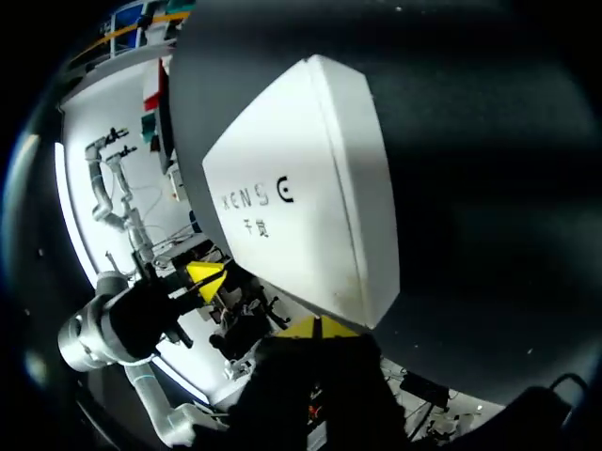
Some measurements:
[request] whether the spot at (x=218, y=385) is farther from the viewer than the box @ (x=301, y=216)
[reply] Yes
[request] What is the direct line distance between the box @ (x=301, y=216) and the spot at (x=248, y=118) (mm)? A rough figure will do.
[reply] Looks like 72 mm.
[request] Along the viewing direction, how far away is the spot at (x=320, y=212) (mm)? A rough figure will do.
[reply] Approximately 94 mm.
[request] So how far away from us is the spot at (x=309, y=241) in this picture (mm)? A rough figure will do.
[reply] Roughly 110 mm.
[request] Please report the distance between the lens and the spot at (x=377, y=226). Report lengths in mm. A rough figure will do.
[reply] 94 mm, roughly.
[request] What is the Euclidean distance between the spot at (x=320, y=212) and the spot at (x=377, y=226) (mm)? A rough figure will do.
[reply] It's about 29 mm.
